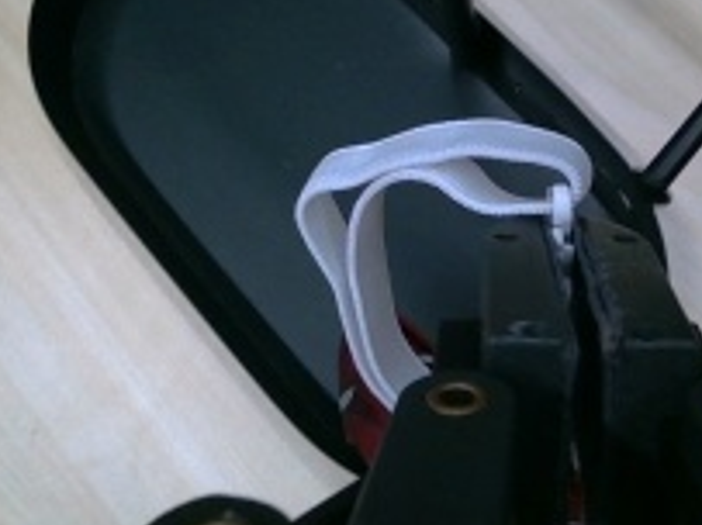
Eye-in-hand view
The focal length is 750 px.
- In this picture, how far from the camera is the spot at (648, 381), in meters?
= 0.071
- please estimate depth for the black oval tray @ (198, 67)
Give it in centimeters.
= 34.1
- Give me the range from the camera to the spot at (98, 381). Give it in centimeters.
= 32.4
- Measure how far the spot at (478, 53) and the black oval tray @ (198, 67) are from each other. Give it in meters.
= 0.124
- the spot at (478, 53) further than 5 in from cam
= Yes
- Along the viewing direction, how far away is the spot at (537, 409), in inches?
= 2.9
